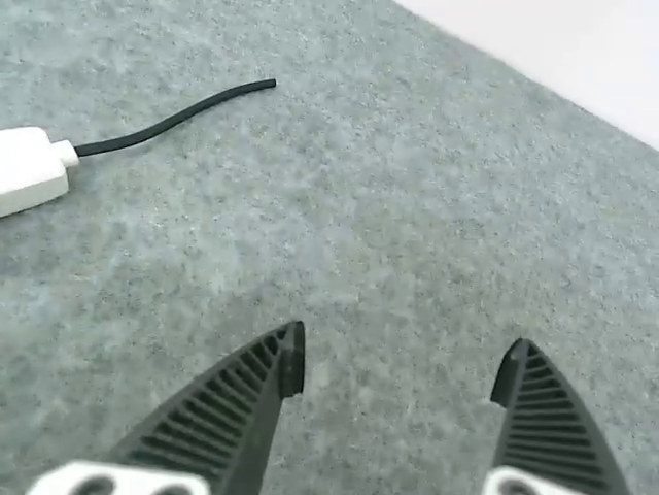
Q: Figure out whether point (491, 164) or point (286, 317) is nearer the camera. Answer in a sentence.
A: Between point (286, 317) and point (491, 164), the one more in the foreground is point (286, 317).
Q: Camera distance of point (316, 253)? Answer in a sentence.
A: Point (316, 253) has a depth from the camera of 23.3 cm.
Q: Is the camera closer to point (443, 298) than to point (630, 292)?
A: yep
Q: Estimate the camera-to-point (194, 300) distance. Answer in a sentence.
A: Along the camera's viewing axis, point (194, 300) is 20.3 cm out.
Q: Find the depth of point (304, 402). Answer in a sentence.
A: Point (304, 402) lies at roughly 19.8 cm from the camera.
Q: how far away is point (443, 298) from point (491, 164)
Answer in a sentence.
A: A straight line from point (491, 164) to point (443, 298) would be 11.1 cm long.
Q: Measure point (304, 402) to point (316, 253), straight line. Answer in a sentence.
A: Going straight from point (304, 402) to point (316, 253) covers 7.2 cm.
